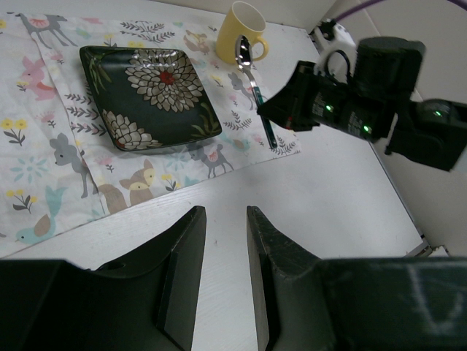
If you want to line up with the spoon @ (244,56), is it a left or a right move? right
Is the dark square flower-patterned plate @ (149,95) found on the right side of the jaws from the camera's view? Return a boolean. false
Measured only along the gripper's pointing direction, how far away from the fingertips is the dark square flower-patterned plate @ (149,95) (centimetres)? 33.2 centimetres
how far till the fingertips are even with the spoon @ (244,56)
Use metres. 0.394 metres
